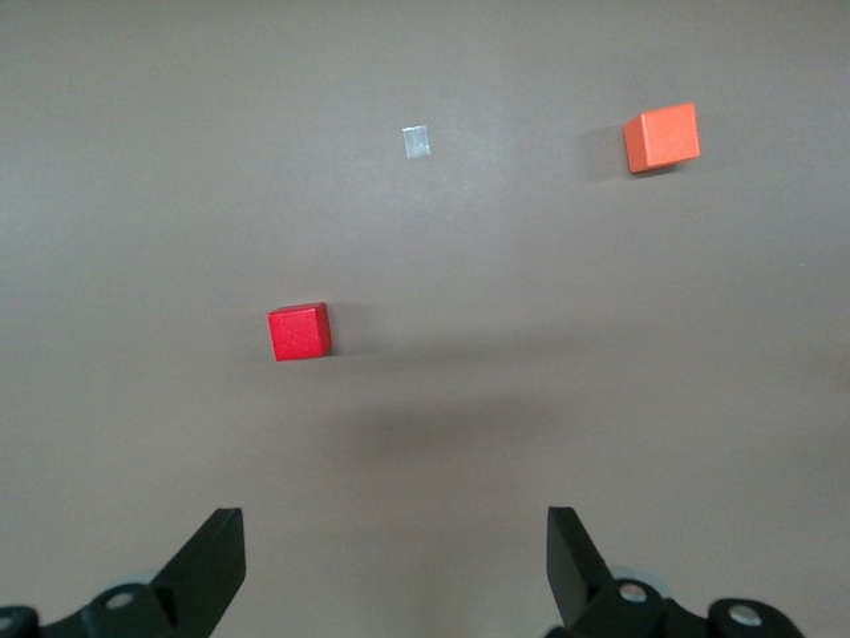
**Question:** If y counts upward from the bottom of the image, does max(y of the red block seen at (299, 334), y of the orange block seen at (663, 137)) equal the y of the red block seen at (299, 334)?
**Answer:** no

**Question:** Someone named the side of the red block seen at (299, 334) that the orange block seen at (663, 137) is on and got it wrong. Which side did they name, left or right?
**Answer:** left

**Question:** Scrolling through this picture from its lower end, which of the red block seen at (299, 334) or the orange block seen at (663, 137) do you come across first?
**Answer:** the red block

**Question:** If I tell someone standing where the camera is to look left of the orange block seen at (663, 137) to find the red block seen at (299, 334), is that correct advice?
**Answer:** yes

